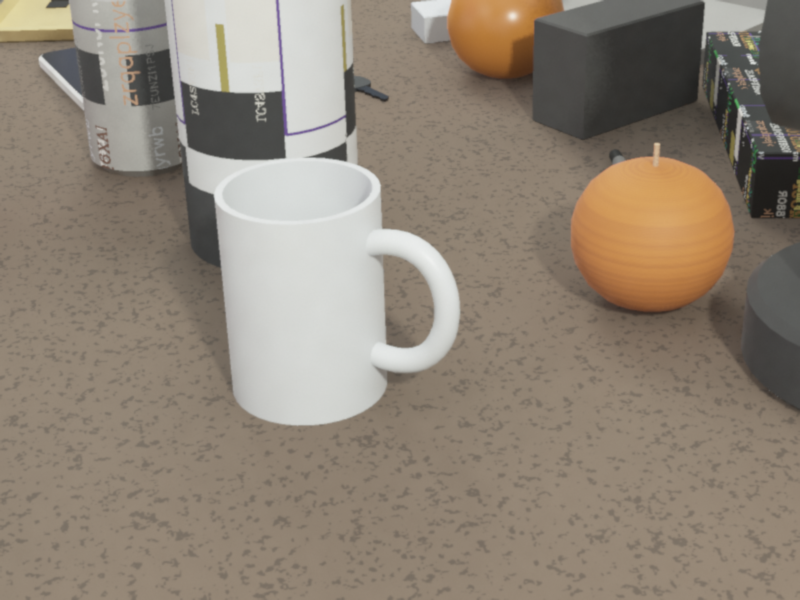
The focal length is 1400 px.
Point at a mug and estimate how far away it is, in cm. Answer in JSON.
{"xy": [317, 290], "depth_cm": 53.6}
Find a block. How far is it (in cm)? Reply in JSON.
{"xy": [615, 63], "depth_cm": 82.0}
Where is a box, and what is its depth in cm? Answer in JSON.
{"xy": [750, 126], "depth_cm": 74.0}
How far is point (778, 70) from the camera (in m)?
0.525
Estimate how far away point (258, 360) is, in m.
0.555
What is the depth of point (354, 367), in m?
0.559
